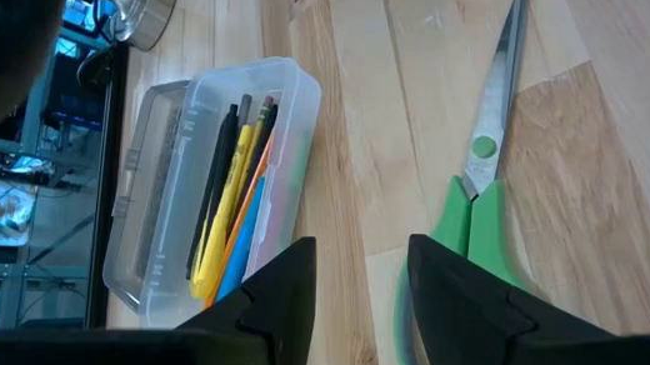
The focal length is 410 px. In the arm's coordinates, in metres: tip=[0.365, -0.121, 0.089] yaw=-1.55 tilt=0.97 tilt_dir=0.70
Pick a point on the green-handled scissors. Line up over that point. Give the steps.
Green-handled scissors: pixel (479, 206)
Going straight down, the gripper lands at: (502, 284)
Gap right in the image ≈ -0.002 m
Gap up in the image ≈ 0.034 m
Image right, in the arm's axes = (cos(yaw), sin(yaw)) = (cos(-1.55), sin(-1.55)) = (0.021, -1.000)
Image up, in the arm's axes = (-sin(yaw), cos(yaw)) = (1.000, 0.021)
Move = gap right * image right + gap up * image up = -0.002 * (0.021, -1.000) + 0.034 * (1.000, 0.021) = (0.034, 0.003) m
Goal = tip + move = (0.365, -0.121) + (0.034, 0.003) = (0.399, -0.118) m
Distance to move = sqrt(0.034^2 + 0.003^2) = 0.034 m
Lined up before moving (within 0.02 m)? 0.034 >= 0.02, so no
